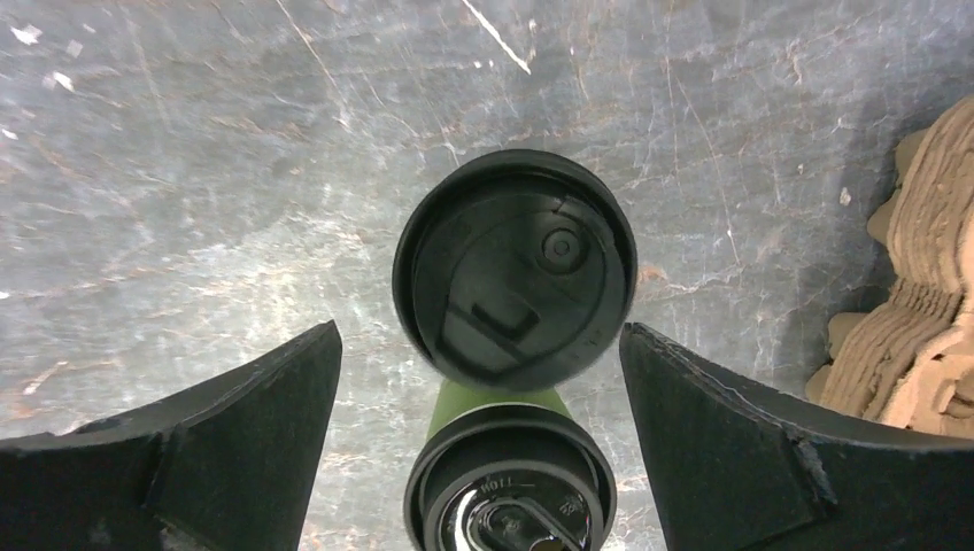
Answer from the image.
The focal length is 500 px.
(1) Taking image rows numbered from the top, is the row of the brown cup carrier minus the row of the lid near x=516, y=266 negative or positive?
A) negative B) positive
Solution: B)
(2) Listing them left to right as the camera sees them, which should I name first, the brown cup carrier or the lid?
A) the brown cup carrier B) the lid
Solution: B)
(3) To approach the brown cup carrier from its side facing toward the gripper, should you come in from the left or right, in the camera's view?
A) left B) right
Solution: A)
